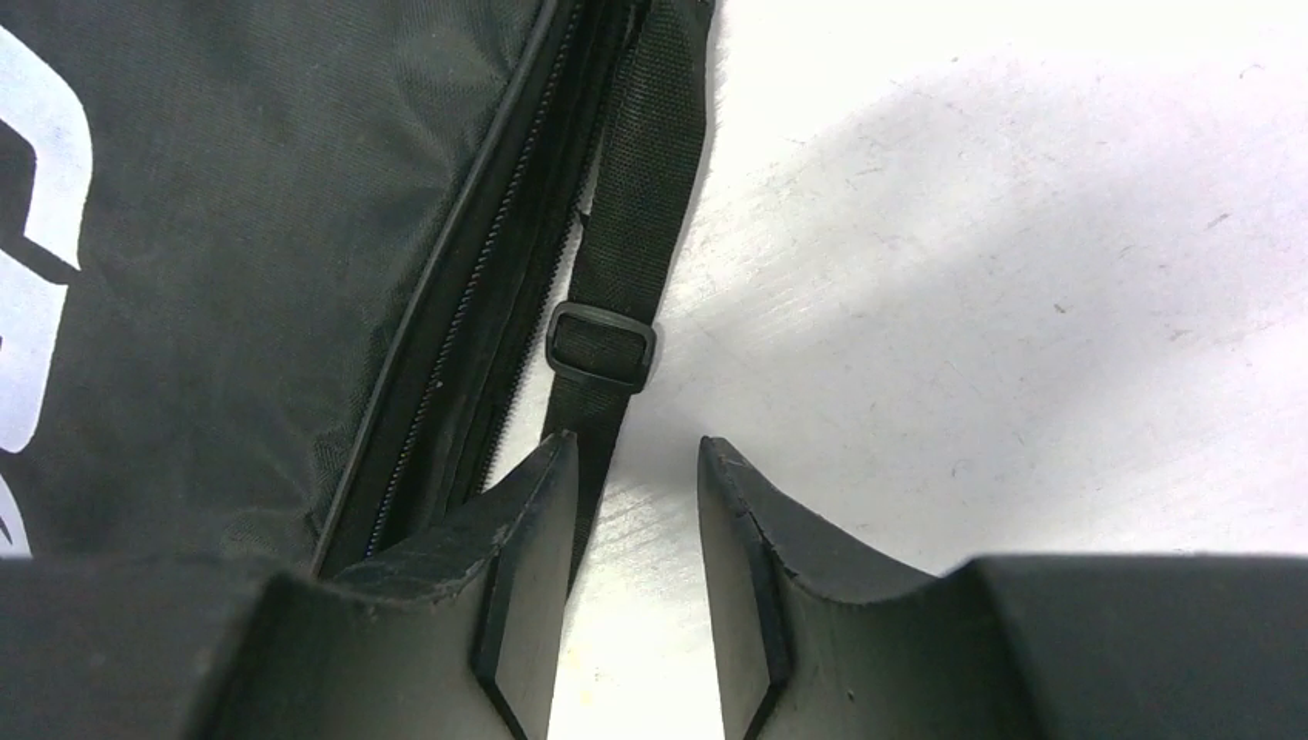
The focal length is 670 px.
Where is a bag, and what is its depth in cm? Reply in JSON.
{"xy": [292, 168], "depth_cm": 12.0}
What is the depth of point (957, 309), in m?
0.130
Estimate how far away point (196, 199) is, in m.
0.127
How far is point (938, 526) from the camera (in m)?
0.142
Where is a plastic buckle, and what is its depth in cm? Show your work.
Location: (602, 316)
Endpoints: (546, 333), (652, 361)
Apparent size = √((652 − 546)² + (361 − 333)²) = 110 px
True size ≈ 2.4 cm
Distance = focal length × true size / apparent size = 670 × 2.4 / 110 = 14.6 cm
